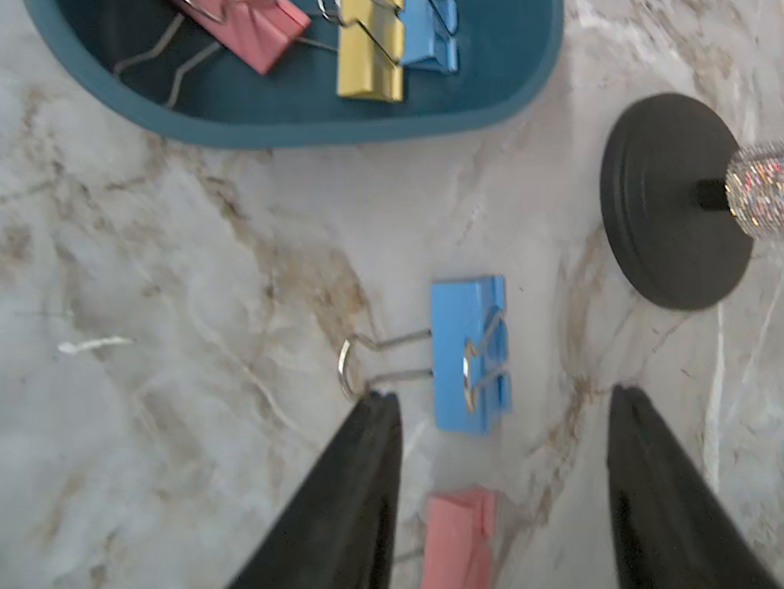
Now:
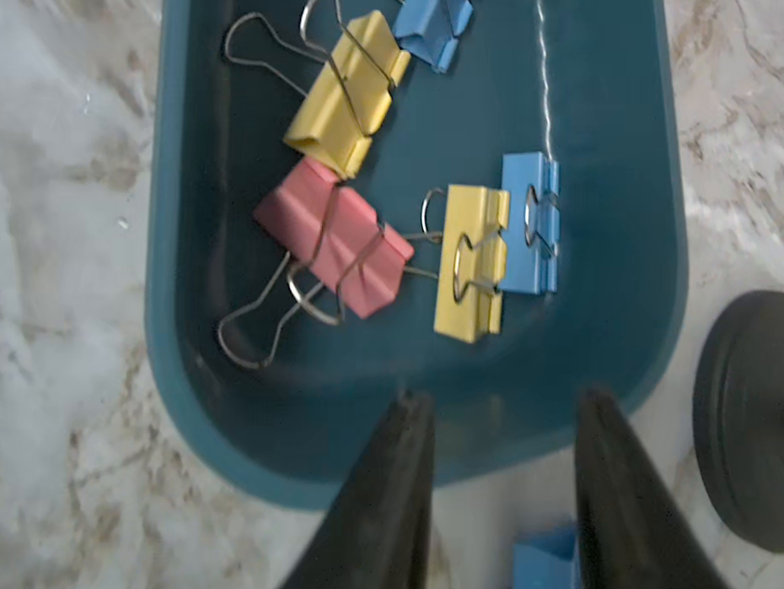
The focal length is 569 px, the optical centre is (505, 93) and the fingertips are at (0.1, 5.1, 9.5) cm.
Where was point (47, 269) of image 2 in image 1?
out of view
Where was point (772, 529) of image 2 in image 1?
[681, 287]
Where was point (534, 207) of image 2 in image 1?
out of view
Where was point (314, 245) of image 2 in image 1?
out of view
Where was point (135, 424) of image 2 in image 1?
[38, 158]
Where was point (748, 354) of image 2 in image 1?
[646, 144]
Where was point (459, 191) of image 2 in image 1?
out of view
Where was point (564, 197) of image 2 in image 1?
out of view
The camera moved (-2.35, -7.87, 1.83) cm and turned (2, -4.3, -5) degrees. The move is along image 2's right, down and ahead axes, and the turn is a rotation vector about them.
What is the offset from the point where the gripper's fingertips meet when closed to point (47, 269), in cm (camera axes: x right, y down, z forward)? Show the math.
Match in image 1: out of view, so can't triangulate
Estimated depth ≈ 16.5 cm
Right of the camera ≈ -13.3 cm
Down from the camera ≈ 4.8 cm
Offset = (right, down, depth) − fingertips = (-13.3, 4.8, 16.5) − (0.1, 5.1, 9.5) = (-13.4, -0.3, 7.0) cm
Between the fingers? no
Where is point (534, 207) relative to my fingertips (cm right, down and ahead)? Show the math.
Match in image 1: out of view, so can't triangulate
Estimated depth ≈ 23.3 cm
Right of the camera ≈ 1.2 cm
Down from the camera ≈ 4.4 cm
Offset = (right, down, depth) − fingertips = (1.2, 4.4, 23.3) − (0.1, 5.1, 9.5) = (1.1, -0.7, 13.8) cm
Between the fingers? no
